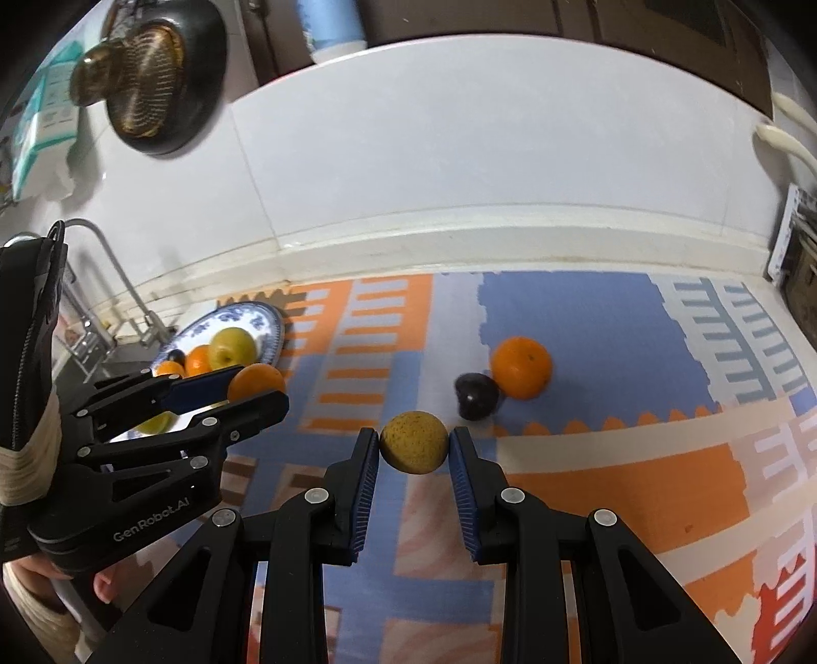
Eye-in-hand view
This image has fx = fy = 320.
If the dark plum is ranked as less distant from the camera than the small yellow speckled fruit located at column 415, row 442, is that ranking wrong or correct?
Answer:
wrong
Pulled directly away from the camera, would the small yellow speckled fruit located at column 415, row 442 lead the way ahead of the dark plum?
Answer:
no
